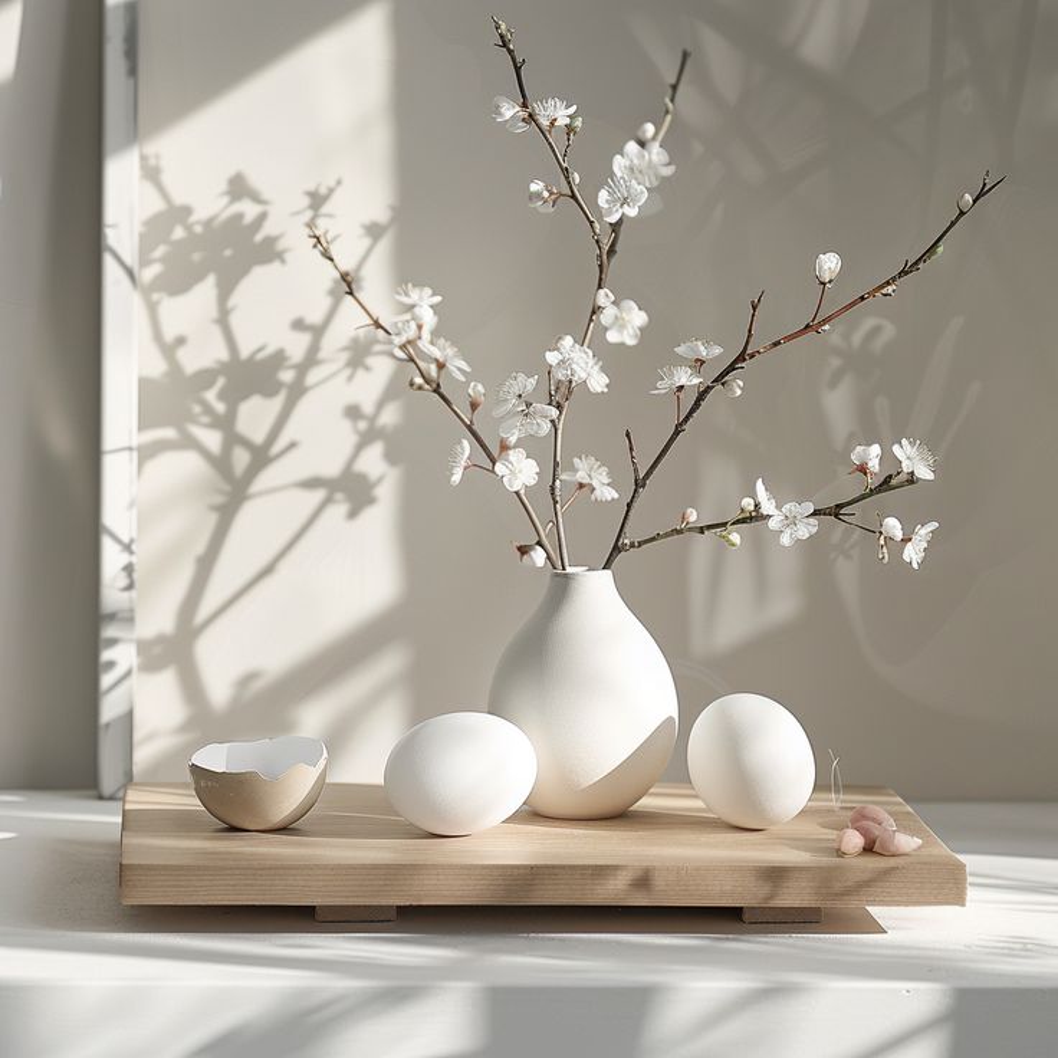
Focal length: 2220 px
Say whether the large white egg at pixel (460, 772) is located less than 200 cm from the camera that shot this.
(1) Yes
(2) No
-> 1
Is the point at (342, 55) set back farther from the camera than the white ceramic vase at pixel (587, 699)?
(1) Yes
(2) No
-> 1
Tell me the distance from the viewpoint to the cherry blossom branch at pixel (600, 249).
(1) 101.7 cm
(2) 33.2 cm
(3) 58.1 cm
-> 1
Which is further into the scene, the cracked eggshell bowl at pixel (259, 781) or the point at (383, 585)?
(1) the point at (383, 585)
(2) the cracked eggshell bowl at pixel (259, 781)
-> 1
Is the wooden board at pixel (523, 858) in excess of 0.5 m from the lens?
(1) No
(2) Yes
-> 2
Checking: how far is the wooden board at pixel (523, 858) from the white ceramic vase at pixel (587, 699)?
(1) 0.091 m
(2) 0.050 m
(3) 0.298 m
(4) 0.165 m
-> 1
